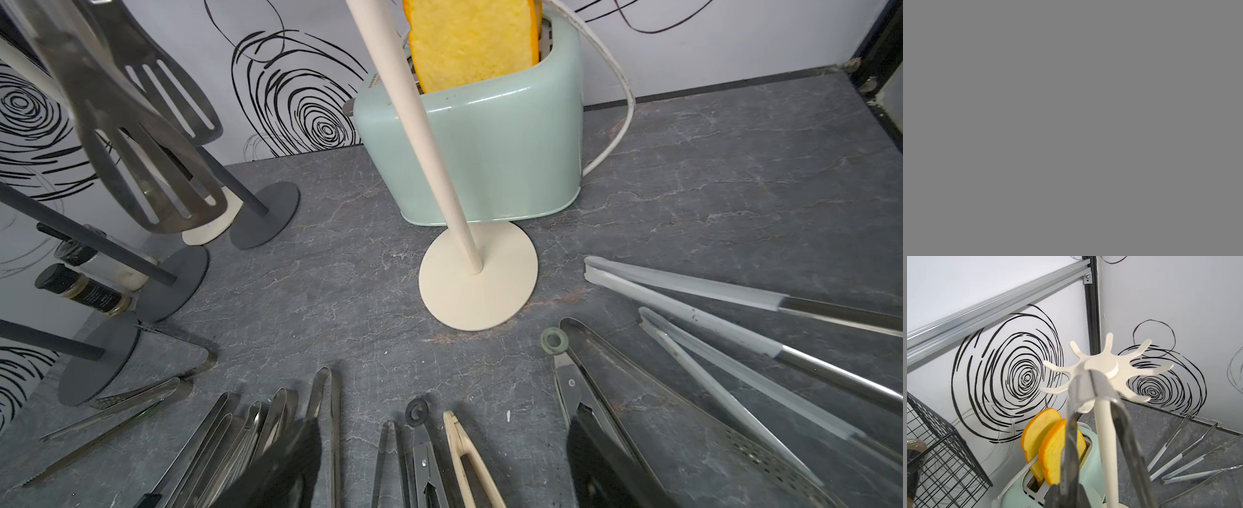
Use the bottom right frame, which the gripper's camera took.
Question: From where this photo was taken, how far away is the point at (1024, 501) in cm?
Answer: approx. 31 cm

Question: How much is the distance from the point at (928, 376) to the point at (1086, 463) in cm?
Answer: approx. 30 cm

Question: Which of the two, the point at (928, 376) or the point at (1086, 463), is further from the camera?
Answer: the point at (1086, 463)

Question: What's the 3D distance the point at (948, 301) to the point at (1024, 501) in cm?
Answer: approx. 33 cm

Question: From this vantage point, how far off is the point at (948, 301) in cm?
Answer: approx. 28 cm

